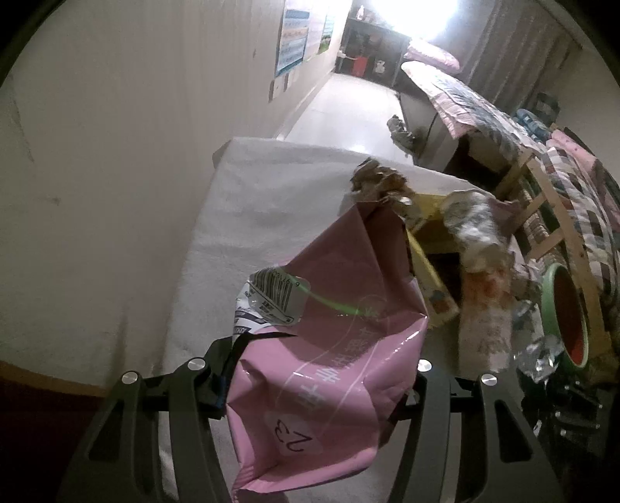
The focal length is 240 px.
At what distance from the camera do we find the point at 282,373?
6.7 centimetres

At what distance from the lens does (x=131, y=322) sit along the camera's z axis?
0.347 metres

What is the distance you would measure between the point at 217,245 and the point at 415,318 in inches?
8.16

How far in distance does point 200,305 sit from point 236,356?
0.463ft

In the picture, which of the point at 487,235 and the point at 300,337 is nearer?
the point at 300,337

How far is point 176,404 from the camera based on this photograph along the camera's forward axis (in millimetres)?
53

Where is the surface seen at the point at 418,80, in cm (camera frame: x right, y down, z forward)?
(77.8, -131.0, 122.1)

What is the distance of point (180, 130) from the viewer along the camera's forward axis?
34.5 centimetres

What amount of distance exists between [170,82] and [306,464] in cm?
46.6

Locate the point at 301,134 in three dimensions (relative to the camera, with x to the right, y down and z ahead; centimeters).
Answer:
(-4.9, -68.3, 115.2)

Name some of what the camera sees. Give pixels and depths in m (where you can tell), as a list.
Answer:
- wall [116,154]
- pink plastic mailer bag [329,333]: 0.082 m
- torn barcode label [272,299]: 0.092 m
- cloth [263,209]: 0.265 m

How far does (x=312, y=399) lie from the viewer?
0.062 meters

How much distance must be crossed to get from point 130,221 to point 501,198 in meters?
1.201

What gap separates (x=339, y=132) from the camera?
1230 mm

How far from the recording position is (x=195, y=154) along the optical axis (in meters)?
0.433

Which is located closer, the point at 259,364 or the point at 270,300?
the point at 259,364

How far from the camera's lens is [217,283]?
0.214 meters
